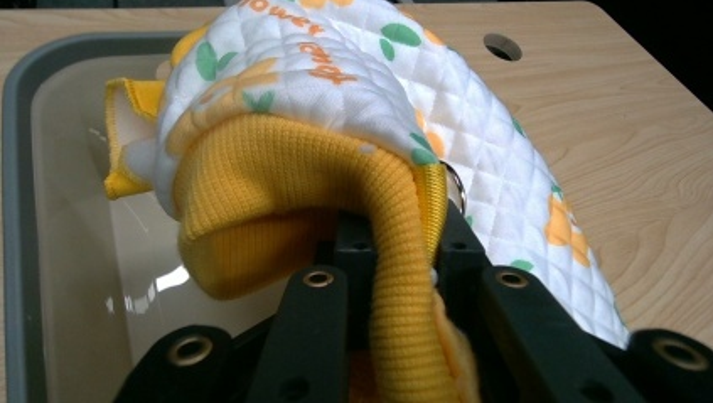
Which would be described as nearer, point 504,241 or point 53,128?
point 504,241

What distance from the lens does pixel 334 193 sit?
0.086 m

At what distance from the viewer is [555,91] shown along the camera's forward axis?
15.77 inches

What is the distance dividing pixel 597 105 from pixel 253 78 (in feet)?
1.462

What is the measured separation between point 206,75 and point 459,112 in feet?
0.265

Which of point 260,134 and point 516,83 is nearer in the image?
point 260,134

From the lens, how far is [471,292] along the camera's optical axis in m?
0.081

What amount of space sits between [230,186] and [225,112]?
17 mm

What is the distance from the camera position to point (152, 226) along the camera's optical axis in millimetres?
216

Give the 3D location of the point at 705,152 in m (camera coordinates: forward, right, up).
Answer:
(0.411, 0.395, 0.055)

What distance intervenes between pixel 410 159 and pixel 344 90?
2.1cm

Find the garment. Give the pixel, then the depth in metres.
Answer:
(354, 81), 0.085 metres

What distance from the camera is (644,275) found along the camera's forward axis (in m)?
0.295

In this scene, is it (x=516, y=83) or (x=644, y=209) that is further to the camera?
(x=516, y=83)

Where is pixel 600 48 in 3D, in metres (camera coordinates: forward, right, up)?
(0.479, 0.324, 0.203)

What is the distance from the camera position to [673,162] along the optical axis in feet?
1.265

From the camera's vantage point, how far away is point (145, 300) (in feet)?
0.648

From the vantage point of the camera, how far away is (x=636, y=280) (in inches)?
11.43
